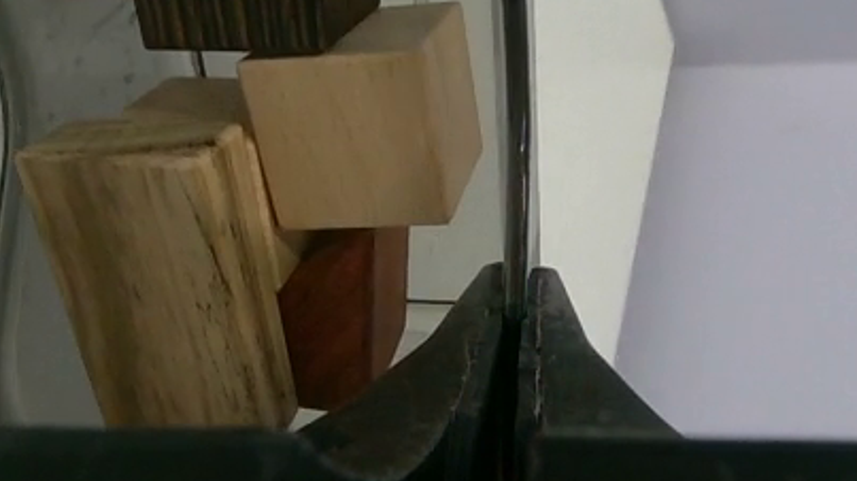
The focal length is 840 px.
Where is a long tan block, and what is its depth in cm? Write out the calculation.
Position in the image: (145, 207)
Opposite edges: (67, 306), (270, 249)
Size in pixels = √((270 - 67)² + (306 - 249)²) = 211 px
Real size ≈ 2.9 cm
Distance from the camera = focal length × real size / size in pixels = 840 × 2.9 / 211 = 11.5 cm
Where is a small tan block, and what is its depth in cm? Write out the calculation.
Position in the image: (364, 126)
Opposite edges: (349, 35), (378, 227)
Size in pixels = √((378 - 349)² + (227 - 35)²) = 194 px
Real size ≈ 2.8 cm
Distance from the camera = focal length × real size / size in pixels = 840 × 2.8 / 194 = 12.1 cm
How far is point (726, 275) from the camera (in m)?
0.625
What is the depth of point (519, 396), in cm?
8.9
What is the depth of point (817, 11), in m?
0.628
